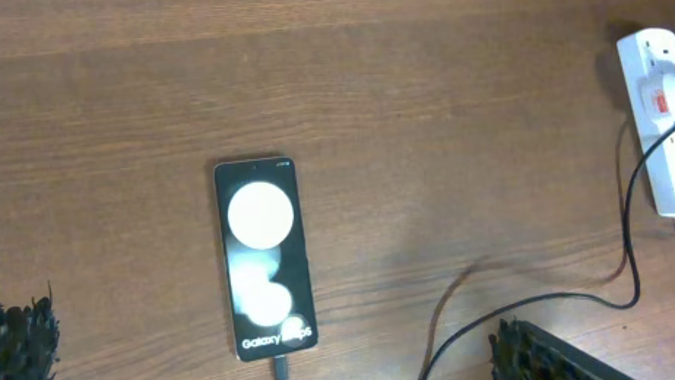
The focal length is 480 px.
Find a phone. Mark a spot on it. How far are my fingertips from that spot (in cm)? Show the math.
Where the fingertips would meet: pixel (280, 343), depth ≈ 9.5 cm
Phone: pixel (256, 183), depth ≈ 40.7 cm
Ahead = object depth − fingertip depth = 40.7 − 9.5 = 31.2 cm
Right of the fingertips ≈ -2.3 cm
Down from the fingertips ≈ -2.7 cm
Straight-line distance = √(ahead² + right² + down²) = √(31.2² + (-2.3)² + (-2.7)²) = 31.4 cm
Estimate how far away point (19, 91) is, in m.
0.378
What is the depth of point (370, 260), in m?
0.431
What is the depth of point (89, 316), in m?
0.369
